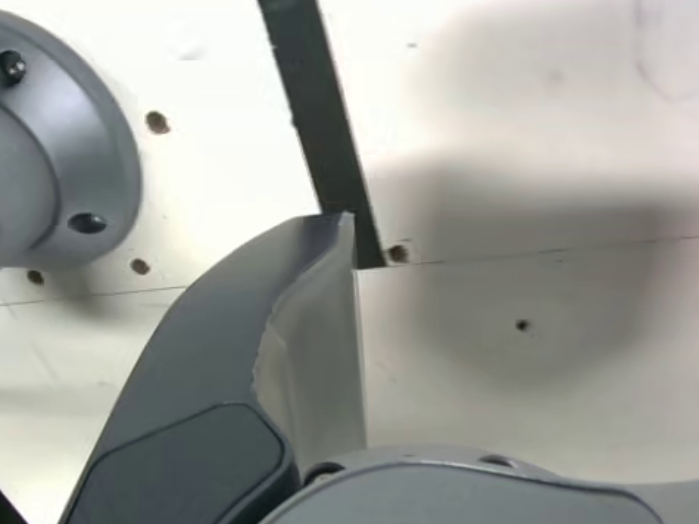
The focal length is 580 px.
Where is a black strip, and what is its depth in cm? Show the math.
Location: (296, 43)
Edges: (289, 98), (338, 84)
Apparent size = √((338 - 289)² + (98 - 84)²) = 51 px
Actual size ≈ 1.8 cm
Distance from the camera = focal length × actual size / apparent size = 580 × 1.8 / 51 = 20.5 cm
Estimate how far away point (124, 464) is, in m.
0.070
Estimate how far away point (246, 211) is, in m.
0.228
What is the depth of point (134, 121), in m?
0.216
